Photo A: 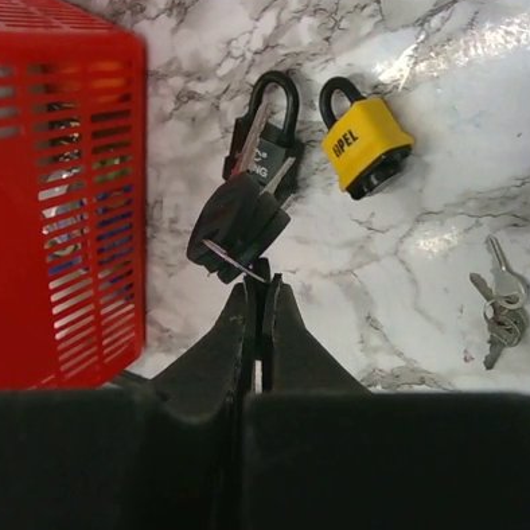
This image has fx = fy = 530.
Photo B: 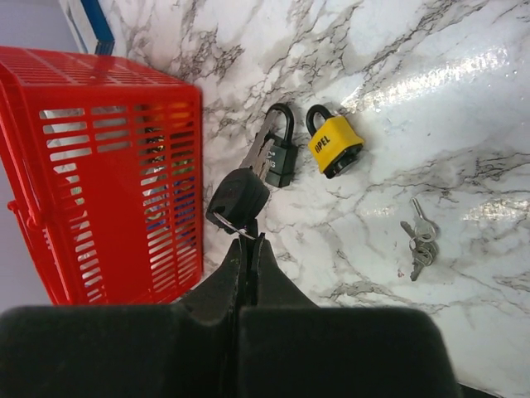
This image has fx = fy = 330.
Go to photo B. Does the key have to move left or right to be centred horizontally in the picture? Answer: Left
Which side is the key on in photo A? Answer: Right
